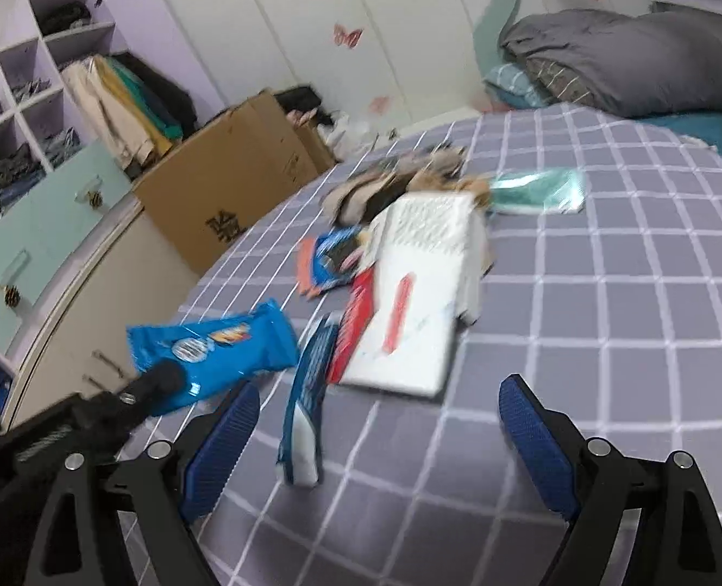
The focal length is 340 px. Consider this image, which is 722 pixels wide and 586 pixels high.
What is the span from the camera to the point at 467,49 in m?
1.13

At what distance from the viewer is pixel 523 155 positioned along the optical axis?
0.808ft

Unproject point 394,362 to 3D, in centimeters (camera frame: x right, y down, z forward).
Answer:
(1.3, 2.8, 13.2)

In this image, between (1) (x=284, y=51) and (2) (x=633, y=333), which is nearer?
(2) (x=633, y=333)

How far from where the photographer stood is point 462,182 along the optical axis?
18.7cm

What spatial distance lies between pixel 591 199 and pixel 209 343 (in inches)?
10.08

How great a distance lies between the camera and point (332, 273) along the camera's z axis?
0.23 metres

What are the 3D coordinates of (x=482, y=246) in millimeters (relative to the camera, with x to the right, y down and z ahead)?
(69, -27, 179)

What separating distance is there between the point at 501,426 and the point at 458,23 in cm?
156.5

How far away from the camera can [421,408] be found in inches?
5.57

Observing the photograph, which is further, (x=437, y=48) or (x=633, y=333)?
(x=437, y=48)

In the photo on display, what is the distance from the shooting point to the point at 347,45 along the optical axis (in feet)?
3.75

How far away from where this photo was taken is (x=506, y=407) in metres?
0.10

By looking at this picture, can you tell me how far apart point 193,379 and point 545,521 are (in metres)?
0.18

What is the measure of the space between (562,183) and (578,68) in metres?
0.88

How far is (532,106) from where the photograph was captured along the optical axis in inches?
37.60

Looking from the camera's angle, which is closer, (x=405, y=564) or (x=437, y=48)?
(x=405, y=564)

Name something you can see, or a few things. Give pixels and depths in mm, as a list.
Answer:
- blue-and-white wrapper (307,389): 161 mm
- dark blue snack packet (332,259): 231 mm
- green wrapper (541,189): 191 mm
- red-and-white carton (416,292): 146 mm
- grey duvet (622,64): 560 mm
